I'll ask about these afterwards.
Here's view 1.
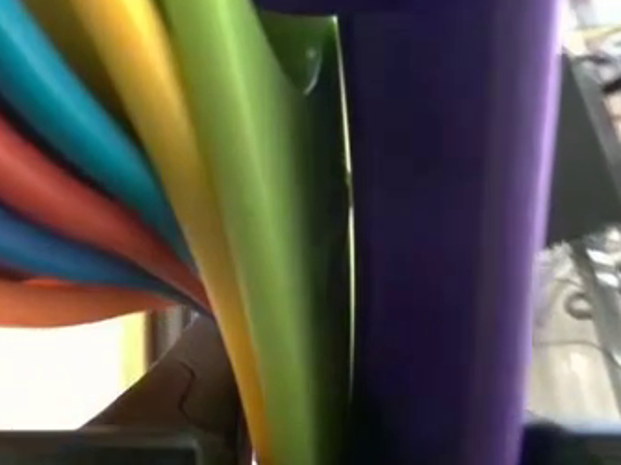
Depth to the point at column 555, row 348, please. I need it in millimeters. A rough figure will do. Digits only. 2536
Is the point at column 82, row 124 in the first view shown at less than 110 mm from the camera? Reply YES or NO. YES
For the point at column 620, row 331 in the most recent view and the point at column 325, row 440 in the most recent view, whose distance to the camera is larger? point at column 620, row 331 in the most recent view
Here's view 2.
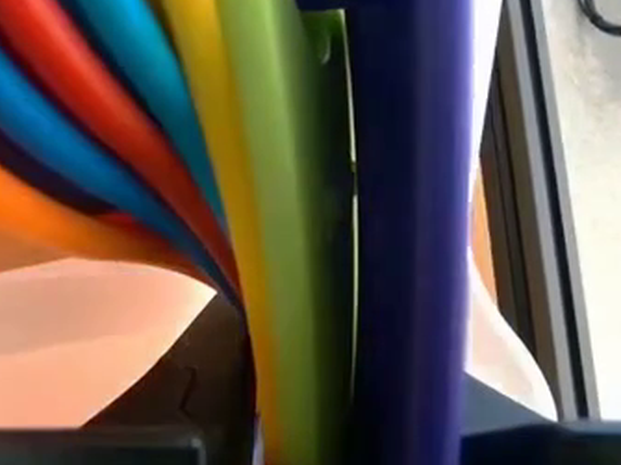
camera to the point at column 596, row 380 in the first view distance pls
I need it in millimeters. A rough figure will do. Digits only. 2487
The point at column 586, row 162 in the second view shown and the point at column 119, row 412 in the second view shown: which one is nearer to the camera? point at column 119, row 412 in the second view shown
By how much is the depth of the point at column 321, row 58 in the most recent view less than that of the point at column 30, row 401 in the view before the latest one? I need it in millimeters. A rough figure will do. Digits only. 165
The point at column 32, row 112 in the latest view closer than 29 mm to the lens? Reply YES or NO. NO
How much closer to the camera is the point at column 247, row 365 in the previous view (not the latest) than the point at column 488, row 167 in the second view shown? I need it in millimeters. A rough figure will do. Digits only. 160
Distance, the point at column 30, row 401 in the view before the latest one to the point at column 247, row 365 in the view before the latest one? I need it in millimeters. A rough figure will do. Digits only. 200
